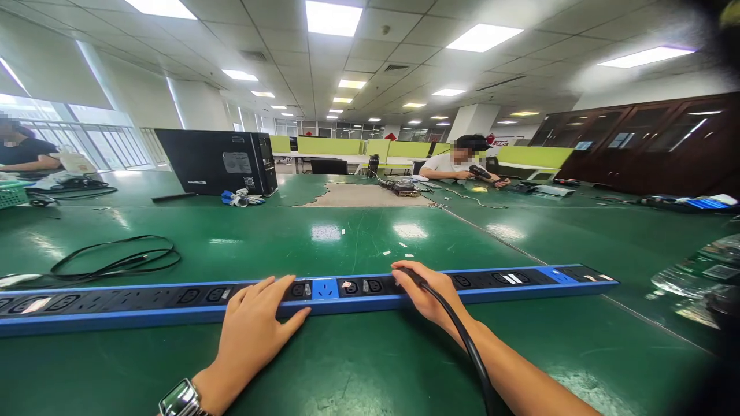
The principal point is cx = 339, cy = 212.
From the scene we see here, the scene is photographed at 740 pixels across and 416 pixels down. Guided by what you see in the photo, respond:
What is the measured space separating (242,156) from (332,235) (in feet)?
2.086

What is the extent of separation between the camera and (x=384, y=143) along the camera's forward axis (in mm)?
2826

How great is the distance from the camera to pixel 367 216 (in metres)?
0.712

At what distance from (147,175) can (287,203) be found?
20.431 ft

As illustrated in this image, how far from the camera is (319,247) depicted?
49.1 cm

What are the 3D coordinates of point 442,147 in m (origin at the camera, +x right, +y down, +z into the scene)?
(2.520, -2.100, 4.424)

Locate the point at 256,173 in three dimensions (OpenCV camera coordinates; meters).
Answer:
(-0.382, -0.236, 0.843)

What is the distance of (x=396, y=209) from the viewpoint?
813mm

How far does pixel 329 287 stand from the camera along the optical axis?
0.309 m

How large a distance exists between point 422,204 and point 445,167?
1.062 m

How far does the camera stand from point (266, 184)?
0.883 metres

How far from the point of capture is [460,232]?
631mm

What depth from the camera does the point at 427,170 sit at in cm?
154.4

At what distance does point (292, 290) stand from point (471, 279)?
33.1 cm

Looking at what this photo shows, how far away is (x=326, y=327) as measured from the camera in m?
0.284

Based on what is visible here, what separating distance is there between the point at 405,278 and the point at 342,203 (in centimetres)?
62.0

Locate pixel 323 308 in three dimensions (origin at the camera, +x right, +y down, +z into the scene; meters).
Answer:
(-0.024, 0.203, 0.288)

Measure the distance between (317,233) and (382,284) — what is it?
295 millimetres
